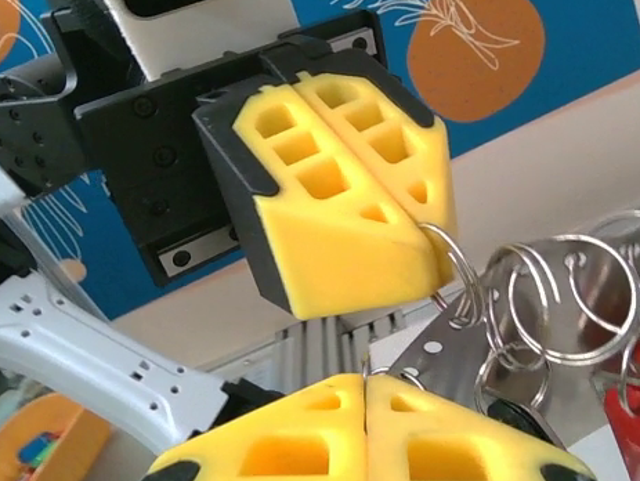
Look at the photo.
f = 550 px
**Distance of the spot at (604, 473) from the lens (mm)?**
about 393 mm

**depth from camera for the spot at (332, 140)
Report lengths in mm.**
about 123 mm

**Is the gap between the camera and the spot at (68, 267) smaller than 2000 mm?**
yes

**Along the viewing direction, how far away is the spot at (194, 159) (mm)?**
about 159 mm

**closer to camera: the spot at (87, 214) or the spot at (169, 220)?**
the spot at (169, 220)

**distance from camera to the spot at (270, 111) (mm)?**
about 132 mm

